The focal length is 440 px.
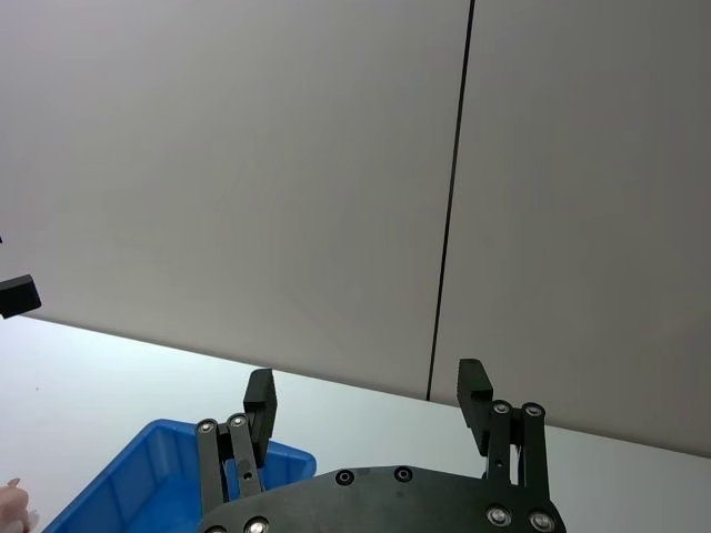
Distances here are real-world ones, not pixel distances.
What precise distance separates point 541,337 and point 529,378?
0.198 feet

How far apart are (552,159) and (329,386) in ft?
1.293

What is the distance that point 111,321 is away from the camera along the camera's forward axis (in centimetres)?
69.1

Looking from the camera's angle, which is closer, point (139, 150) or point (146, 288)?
point (139, 150)

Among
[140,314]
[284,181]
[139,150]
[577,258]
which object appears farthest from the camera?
[140,314]

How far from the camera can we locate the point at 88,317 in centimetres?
70.1

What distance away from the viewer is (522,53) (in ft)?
1.356

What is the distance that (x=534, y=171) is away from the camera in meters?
0.448

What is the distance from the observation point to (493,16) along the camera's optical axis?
40.9cm

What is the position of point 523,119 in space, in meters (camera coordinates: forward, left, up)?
(0.433, -0.170, 0.147)

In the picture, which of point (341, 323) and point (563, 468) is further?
point (341, 323)

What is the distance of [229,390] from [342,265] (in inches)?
9.11

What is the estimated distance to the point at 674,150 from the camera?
0.404m

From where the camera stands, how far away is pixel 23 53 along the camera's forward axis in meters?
0.556

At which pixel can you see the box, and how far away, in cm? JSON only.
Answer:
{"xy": [146, 468], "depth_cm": 41.9}

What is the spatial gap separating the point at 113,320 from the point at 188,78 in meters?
0.400

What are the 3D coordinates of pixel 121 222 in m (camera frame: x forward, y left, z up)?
(0.616, 0.328, 0.063)

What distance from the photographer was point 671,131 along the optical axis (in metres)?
0.399
